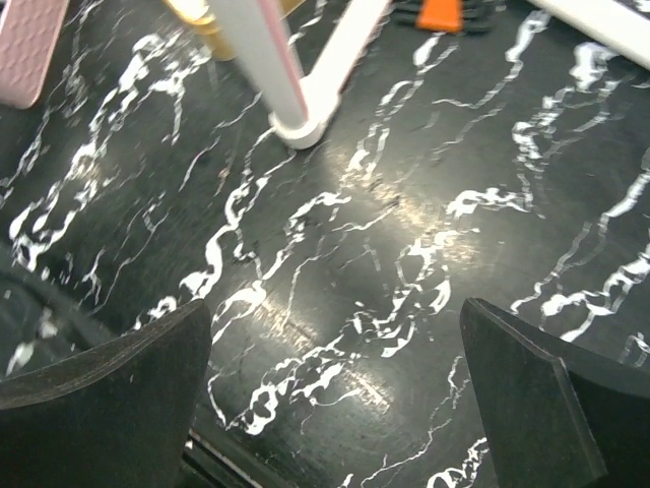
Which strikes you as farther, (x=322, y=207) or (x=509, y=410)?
(x=322, y=207)

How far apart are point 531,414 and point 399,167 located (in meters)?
0.276

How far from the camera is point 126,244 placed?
368 mm

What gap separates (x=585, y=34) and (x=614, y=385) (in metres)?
0.366

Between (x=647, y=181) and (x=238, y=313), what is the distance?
0.342 m

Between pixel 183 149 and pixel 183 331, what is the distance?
0.898 feet

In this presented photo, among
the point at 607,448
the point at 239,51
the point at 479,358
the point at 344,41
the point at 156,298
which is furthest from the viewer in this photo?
the point at 156,298

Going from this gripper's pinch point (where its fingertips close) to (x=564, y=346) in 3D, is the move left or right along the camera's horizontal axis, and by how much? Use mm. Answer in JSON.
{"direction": "right", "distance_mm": 50}

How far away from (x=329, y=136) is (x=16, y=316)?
30.3 centimetres

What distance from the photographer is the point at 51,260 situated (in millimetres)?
373

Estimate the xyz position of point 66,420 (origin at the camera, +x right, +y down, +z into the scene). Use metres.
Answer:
(-0.041, 0.028, 0.070)

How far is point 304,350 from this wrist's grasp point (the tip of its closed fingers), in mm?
216

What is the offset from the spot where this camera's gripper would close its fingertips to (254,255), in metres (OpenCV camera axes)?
(-0.061, -0.011, 0.210)

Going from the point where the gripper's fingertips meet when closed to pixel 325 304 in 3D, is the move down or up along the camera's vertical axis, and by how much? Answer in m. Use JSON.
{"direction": "down", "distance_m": 0.028}

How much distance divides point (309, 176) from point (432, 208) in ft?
0.333

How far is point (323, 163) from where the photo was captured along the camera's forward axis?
355 millimetres

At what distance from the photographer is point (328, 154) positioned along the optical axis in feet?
1.165

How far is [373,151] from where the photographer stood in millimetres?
352

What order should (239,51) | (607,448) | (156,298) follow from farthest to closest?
(156,298), (239,51), (607,448)

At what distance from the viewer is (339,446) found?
351mm

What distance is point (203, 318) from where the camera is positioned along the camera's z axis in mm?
142

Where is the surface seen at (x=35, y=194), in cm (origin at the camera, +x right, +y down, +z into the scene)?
(-24.2, -4.1, 37.5)

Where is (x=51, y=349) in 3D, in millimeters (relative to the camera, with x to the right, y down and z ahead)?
(-230, 88, 375)

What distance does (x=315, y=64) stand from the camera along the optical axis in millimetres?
356

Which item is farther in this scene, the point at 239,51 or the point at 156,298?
the point at 156,298

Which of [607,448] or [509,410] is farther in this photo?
[509,410]

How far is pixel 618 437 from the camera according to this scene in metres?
0.064
